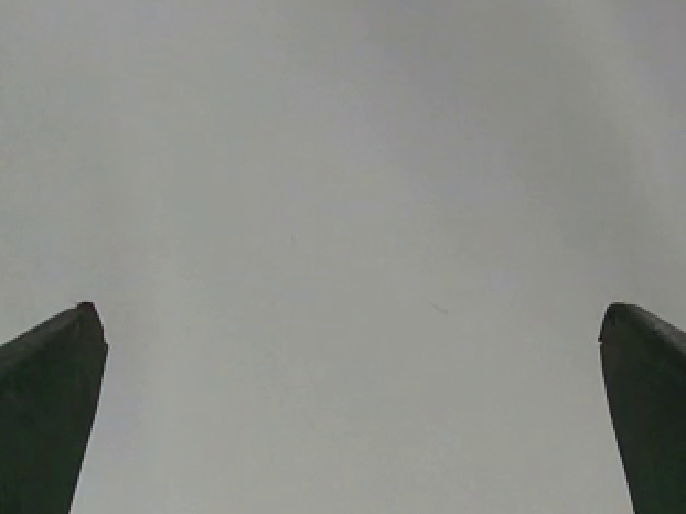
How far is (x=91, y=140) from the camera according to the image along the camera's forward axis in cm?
34.6

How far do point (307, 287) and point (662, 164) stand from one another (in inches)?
9.69

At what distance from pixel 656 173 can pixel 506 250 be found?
126 mm

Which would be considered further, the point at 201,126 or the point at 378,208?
the point at 378,208

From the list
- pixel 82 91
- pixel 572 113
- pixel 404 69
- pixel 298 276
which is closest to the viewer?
pixel 82 91

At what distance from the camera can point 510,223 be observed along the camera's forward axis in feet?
1.445

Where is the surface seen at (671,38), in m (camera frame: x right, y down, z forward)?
(0.204, -0.136, 0.524)

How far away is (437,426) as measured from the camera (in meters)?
0.401

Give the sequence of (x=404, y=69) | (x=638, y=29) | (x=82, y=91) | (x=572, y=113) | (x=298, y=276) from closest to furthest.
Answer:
1. (x=82, y=91)
2. (x=298, y=276)
3. (x=404, y=69)
4. (x=572, y=113)
5. (x=638, y=29)

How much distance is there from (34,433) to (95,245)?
0.743ft

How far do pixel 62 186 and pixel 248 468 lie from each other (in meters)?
0.135

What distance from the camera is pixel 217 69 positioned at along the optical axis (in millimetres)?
377

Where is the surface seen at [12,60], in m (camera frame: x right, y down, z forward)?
(-0.129, -0.077, 0.336)

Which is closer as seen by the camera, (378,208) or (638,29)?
(378,208)

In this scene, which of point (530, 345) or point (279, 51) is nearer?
point (279, 51)

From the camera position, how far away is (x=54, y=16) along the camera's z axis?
0.346 metres

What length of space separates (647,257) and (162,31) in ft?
0.956

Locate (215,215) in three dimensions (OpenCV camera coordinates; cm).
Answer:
(-5.4, -1.8, 36.6)

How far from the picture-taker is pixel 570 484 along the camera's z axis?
432 mm

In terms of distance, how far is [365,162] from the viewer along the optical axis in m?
0.405

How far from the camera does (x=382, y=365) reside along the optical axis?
0.392m

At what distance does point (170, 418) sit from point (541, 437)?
188mm

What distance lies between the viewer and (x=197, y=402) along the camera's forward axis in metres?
0.350
